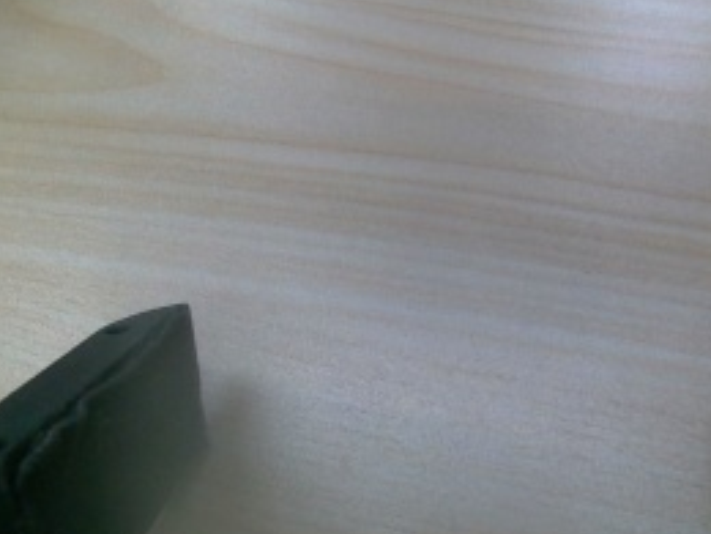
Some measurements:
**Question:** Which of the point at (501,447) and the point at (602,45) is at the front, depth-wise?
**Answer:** the point at (501,447)

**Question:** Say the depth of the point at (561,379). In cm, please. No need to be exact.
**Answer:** 11 centimetres

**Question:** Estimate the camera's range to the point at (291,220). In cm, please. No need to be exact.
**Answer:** 13 centimetres

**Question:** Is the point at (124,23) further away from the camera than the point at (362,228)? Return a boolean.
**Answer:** true

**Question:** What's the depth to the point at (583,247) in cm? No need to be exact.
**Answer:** 12 centimetres

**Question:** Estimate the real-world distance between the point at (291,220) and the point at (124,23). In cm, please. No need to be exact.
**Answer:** 8 centimetres

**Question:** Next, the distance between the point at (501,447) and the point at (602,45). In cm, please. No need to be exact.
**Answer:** 11 centimetres

